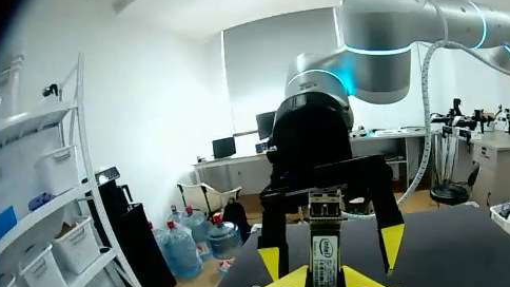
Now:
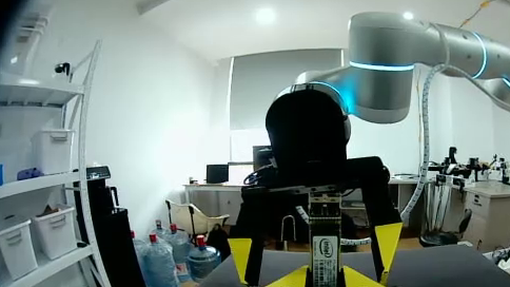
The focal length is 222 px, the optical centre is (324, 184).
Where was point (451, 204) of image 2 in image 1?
[459, 155]
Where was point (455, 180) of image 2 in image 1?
[461, 132]
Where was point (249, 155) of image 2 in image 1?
[253, 124]
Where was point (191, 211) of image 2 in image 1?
[203, 190]
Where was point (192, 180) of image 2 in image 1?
[200, 159]
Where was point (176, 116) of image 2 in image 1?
[174, 100]
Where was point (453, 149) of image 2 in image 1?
[457, 100]
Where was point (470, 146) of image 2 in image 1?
[474, 94]
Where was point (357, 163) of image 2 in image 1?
[361, 163]
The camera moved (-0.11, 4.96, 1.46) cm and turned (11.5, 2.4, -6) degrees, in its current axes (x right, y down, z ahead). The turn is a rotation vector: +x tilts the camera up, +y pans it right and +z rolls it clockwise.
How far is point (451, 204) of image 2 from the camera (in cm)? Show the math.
Same point in image 1: (459, 155)
Lens distortion: too large to triangulate
Estimated depth: about 207.3 cm
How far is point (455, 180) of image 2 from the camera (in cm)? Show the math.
Same point in image 1: (461, 132)
Lens distortion: too large to triangulate
Estimated depth: about 195.1 cm
